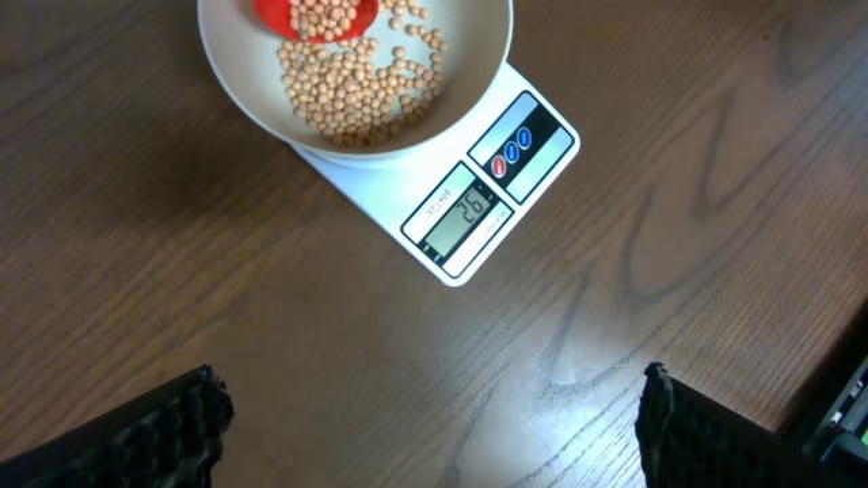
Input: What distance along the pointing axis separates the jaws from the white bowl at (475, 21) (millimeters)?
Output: 240
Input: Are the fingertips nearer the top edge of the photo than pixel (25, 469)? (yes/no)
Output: Yes
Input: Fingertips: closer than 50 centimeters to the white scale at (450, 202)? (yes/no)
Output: Yes
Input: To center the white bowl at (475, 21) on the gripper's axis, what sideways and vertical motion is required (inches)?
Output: 1.0 to the right / 3.0 up
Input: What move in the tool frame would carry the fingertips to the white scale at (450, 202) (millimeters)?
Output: 11 to the right / 40 down / 226 forward
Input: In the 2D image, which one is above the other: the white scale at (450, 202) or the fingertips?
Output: The white scale at (450, 202)
